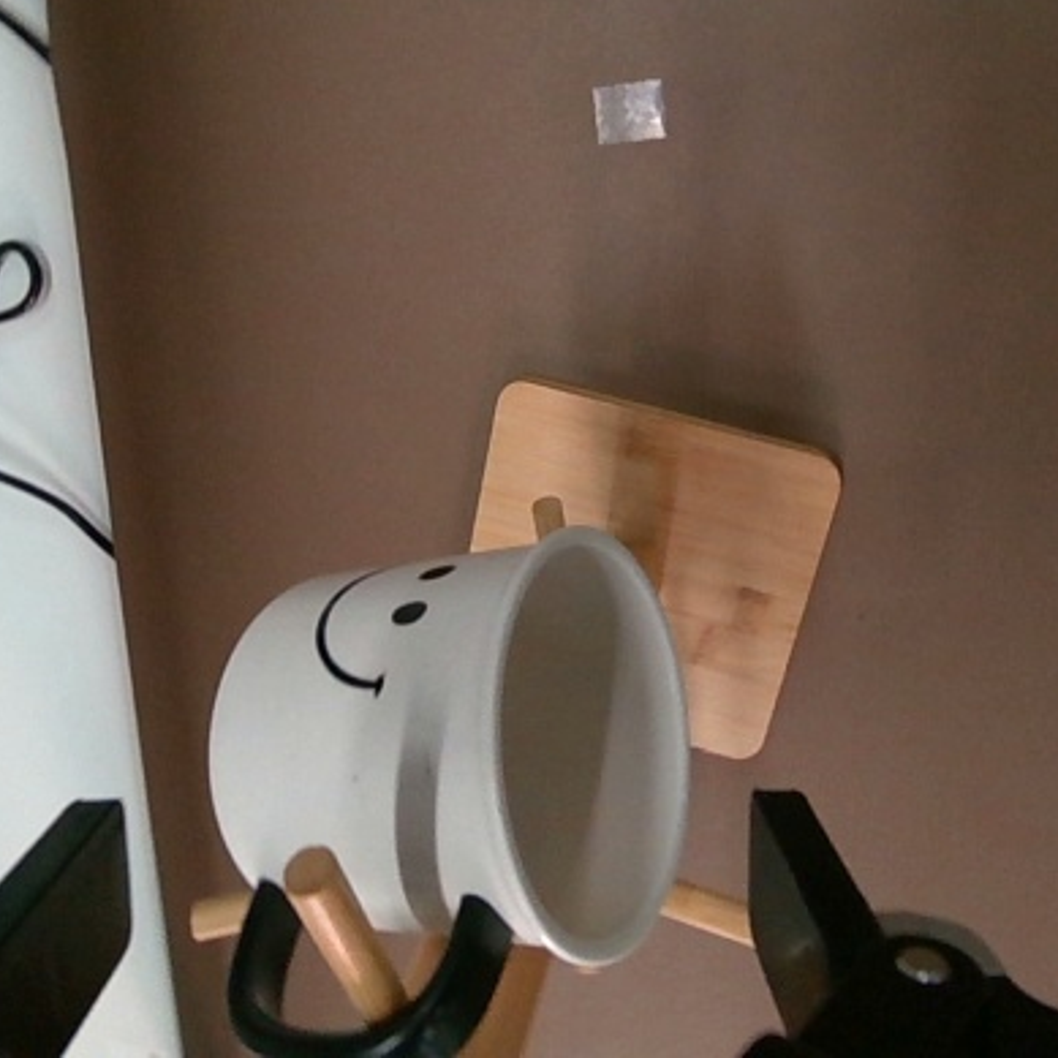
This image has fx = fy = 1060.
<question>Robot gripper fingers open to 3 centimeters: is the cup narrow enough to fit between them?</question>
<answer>No.</answer>
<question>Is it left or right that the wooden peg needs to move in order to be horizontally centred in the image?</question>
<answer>right</answer>
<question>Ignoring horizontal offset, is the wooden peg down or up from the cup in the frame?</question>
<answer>down</answer>
